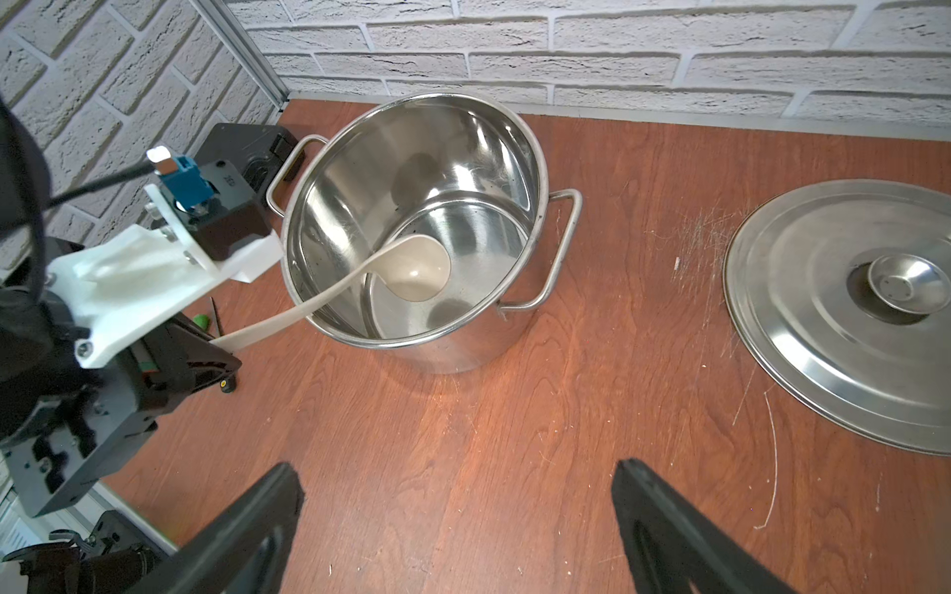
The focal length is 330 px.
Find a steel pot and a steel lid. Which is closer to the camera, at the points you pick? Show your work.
Steel pot: at (434, 166), depth ≈ 43.7 cm
Steel lid: at (837, 269), depth ≈ 33.8 cm
Depths: 33.8 < 43.7
Answer: steel lid
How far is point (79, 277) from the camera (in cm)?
14.5
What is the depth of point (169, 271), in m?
0.151
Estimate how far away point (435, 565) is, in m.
0.343
